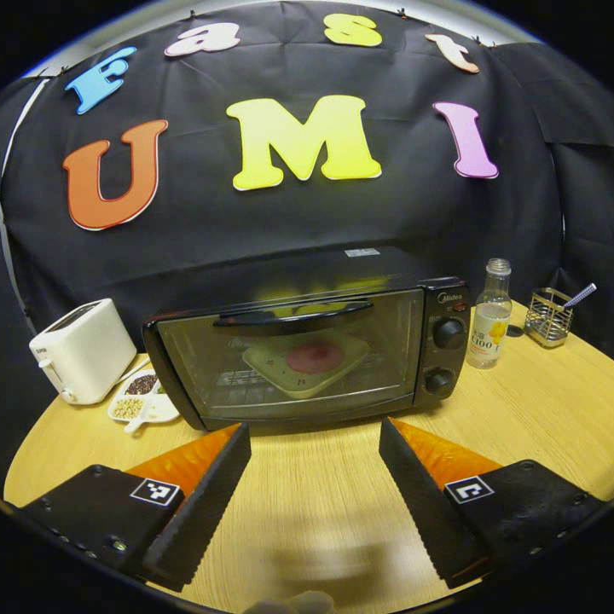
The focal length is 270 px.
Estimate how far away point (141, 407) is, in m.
0.328
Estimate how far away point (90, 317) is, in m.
0.357
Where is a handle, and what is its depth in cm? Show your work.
Position in the image: (257, 322)
Edges: (227, 328), (367, 310)
Span in pixels = sqrt((367 - 227)^2 + (328 - 310)^2) = 141 px
Physical span ≈ 11.6 cm
Depth = focal length * physical span / span in pixels = 270 * 11.6 / 141 = 22.2 cm
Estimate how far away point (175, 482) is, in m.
0.075
